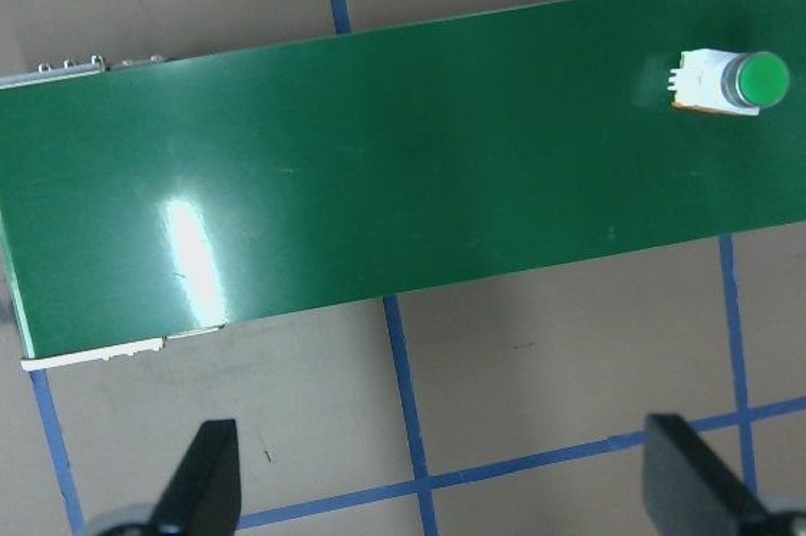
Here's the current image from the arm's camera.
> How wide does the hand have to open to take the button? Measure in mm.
It measures about 34 millimetres.
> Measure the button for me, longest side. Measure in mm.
It's 62 millimetres long.
